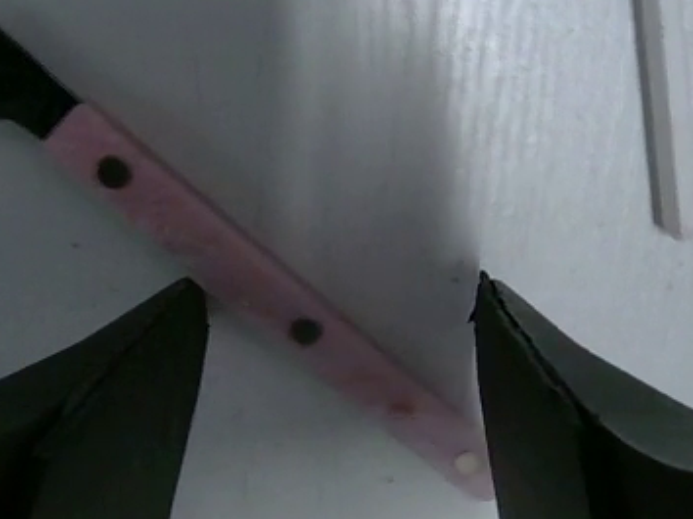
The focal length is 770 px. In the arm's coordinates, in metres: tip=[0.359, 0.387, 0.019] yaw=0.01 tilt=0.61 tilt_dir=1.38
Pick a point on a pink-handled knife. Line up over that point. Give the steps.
Pink-handled knife: pixel (233, 259)
Spot straight below the gripper: (336, 289)
Offset right in the picture ≈ -0.020 m
Offset up in the picture ≈ 0.008 m
Picture right, in the arm's axes = (cos(yaw), sin(yaw)) = (cos(0.01), sin(0.01)) = (1.000, 0.010)
Picture up, in the arm's axes = (-sin(yaw), cos(yaw)) = (-0.010, 1.000)
Move = offset right × picture right + offset up × picture up = -0.020 × (1.000, 0.010) + 0.008 × (-0.010, 1.000) = (-0.020, 0.008) m
New position = tip + move = (0.359, 0.387) + (-0.020, 0.008) = (0.339, 0.395) m
Distance to move = √((-0.020)² + 0.008²) = 0.022 m
Lined up already (within 0.02 m)? 0.022 ≥ 0.02, so no
